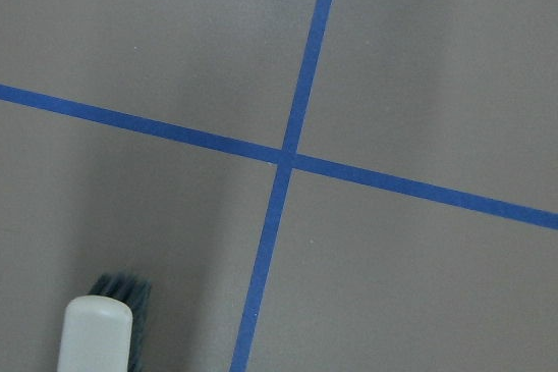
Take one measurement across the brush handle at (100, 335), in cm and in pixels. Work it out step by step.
Actual span ~ 3.6 cm
Opposite edges: (63, 332), (129, 338)
Span in pixels = sqrt((129 - 63)**2 + (338 - 332)**2) = 66 px
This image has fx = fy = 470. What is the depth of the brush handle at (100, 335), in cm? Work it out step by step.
Depth = focal length * actual span / span in pixels = 470 * 3.6 / 66 = 25.6 cm
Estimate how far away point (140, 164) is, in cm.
31.3
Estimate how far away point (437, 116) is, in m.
0.306
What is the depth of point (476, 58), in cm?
30.7
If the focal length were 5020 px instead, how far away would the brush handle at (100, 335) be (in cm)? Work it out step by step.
Depth = focal length * actual span / span in pixels = 5020 * 3.6 / 66 = 273.8 cm
